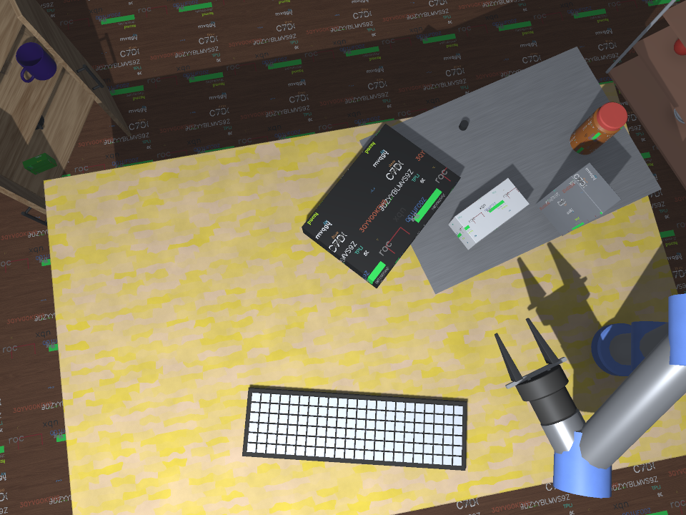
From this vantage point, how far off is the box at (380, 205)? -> 110.1 centimeters
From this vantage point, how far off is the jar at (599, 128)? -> 106.7 centimeters
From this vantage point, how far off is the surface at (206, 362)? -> 109.3 centimeters
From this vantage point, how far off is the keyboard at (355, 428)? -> 105.8 centimeters
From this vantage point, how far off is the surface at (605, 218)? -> 115.6 centimeters
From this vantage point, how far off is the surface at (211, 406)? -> 107.7 centimeters
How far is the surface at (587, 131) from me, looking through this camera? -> 110.3 centimeters
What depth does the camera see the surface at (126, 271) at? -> 112.6 centimeters
